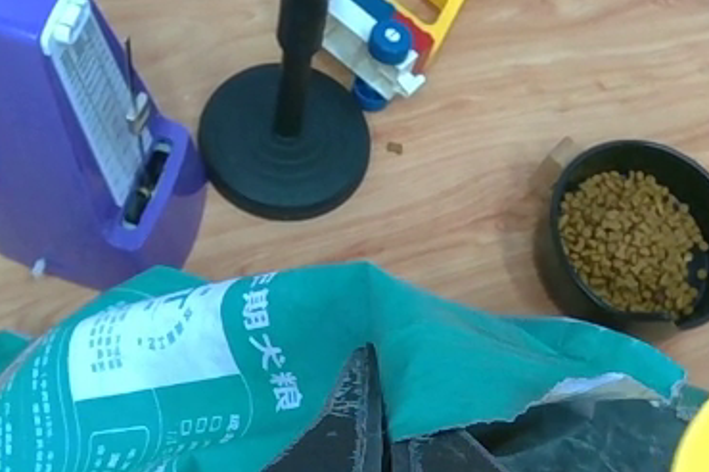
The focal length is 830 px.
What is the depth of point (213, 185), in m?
0.518
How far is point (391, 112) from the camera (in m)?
0.562
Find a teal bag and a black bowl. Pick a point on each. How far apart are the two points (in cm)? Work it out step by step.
Teal bag: pixel (135, 409), depth ≈ 16.7 cm
Black bowl: pixel (627, 158), depth ≈ 53.3 cm
Difference in the image plane ≈ 22.5 cm
Depth difference = 53.3 − 16.7 = 36.6 cm
Distance = √(difference in the image plane² + depth difference²) = √(22.5² + 36.6²) = 43.0 cm
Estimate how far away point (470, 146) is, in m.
0.564
